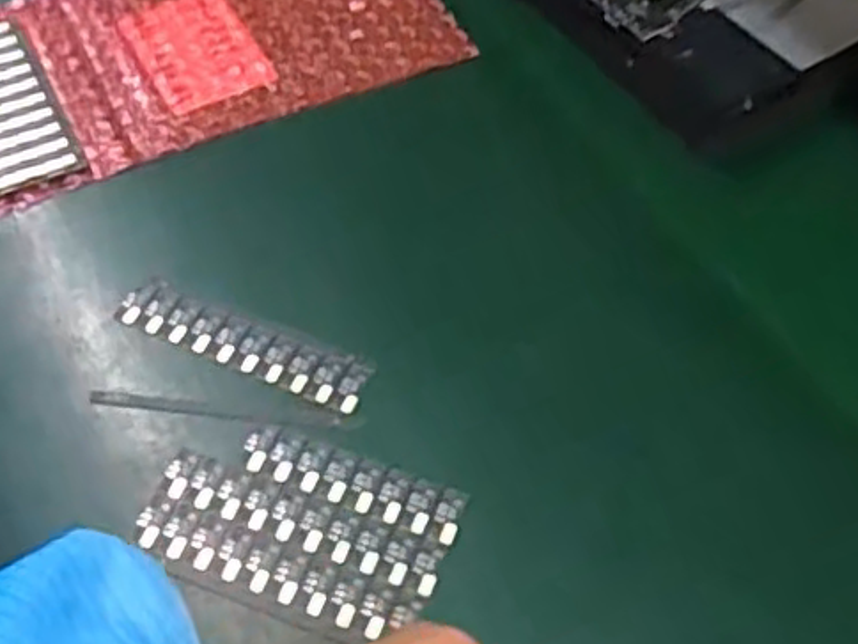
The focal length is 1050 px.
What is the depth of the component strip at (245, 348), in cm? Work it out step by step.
Endpoints: (122, 298), (363, 390)
Real size ≈ 9.7 cm
Size in pixels = √((363 − 122)² + (390 − 298)²) = 258 px
Distance = focal length × real size ÷ size in pixels = 1050 × 9.7 ÷ 258 = 39.5 cm
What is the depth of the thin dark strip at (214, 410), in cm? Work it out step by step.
Endpoints: (88, 396), (338, 424)
Real size ≈ 9.1 cm
Size in pixels = √((338 − 88)² + (424 − 396)²) = 252 px
Distance = focal length × real size ÷ size in pixels = 1050 × 9.1 ÷ 252 = 37.9 cm
